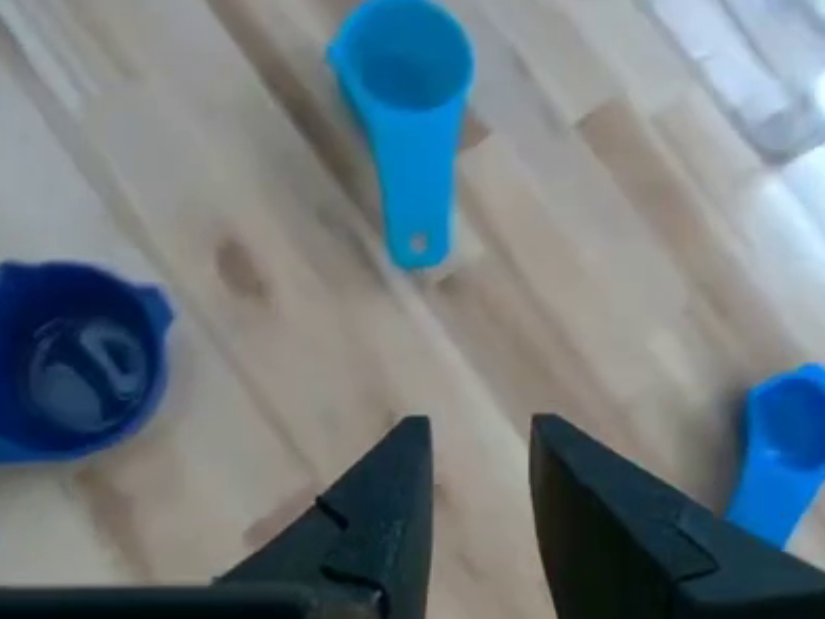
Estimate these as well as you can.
To stack the purple cup at (x=64, y=367) on top of the blue cup at (x=790, y=441), which way across the picture must the purple cup at (x=64, y=367) be moved, left or right?
right

Turn this photo upside down. Is the blue cup at (x=790, y=441) then to the left or right of the gripper?
left

